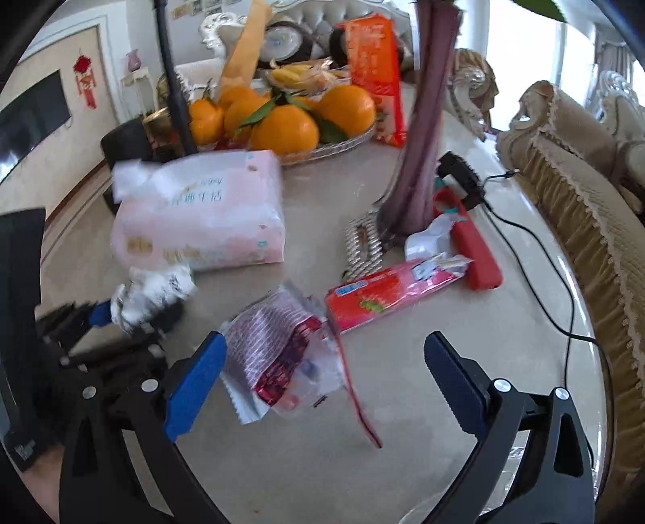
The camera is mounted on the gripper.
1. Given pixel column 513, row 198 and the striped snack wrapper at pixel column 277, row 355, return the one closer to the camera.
the striped snack wrapper at pixel column 277, row 355
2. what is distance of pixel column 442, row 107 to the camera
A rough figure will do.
approximately 5 inches
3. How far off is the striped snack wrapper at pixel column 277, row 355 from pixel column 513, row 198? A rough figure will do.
approximately 13 inches
